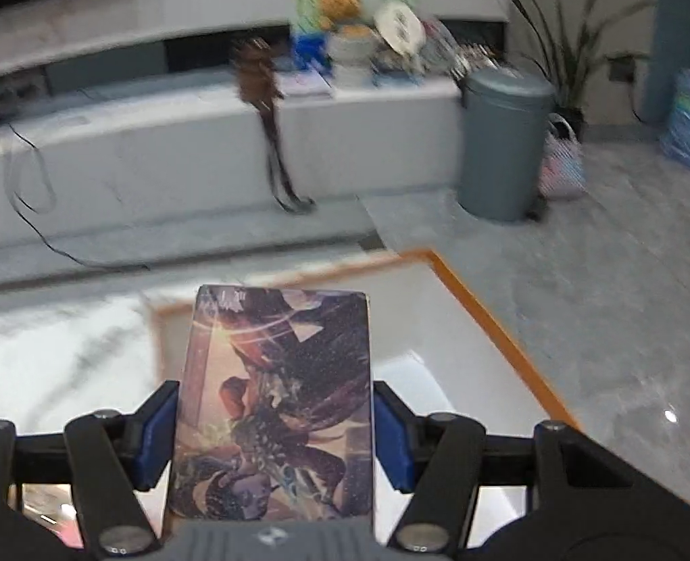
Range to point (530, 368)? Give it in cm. 28.6 cm
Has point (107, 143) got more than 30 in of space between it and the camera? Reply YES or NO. YES
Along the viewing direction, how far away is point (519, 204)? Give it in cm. 137.5 cm
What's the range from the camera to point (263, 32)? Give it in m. 1.411 m
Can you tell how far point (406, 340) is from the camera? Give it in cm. 42.6 cm
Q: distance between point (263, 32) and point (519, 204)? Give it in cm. 91.4 cm
